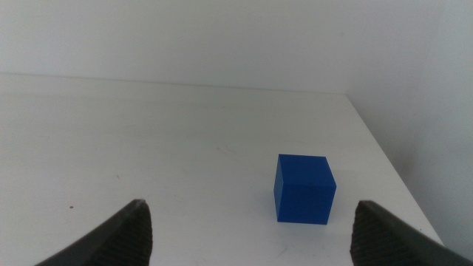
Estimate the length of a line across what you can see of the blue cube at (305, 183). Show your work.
Actual size: about 6.9 cm
Edge pixels: (303, 222), (307, 156)
Size in the image = sqrt((307 - 303)^2 + (222 - 156)^2) = 66 px
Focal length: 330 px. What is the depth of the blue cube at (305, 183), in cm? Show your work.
Depth = focal length * actual size / size in the image = 330 * 6.9 / 66 = 34.5 cm
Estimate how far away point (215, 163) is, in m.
0.427
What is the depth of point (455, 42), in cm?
54.6
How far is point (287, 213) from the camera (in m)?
0.335
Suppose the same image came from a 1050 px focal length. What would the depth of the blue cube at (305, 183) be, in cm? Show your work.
Depth = focal length * actual size / size in the image = 1050 * 6.9 / 66 = 109.8 cm
